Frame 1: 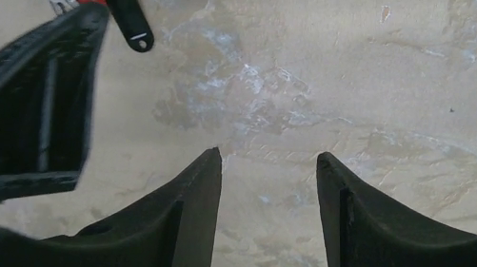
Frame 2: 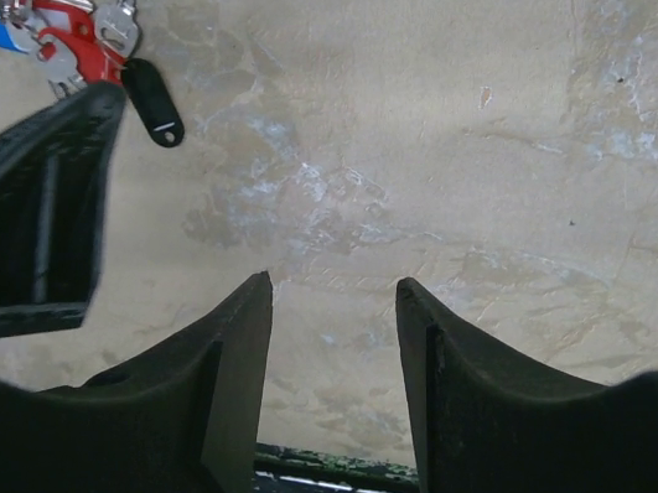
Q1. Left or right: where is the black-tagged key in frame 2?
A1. left

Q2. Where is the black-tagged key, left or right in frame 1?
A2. left

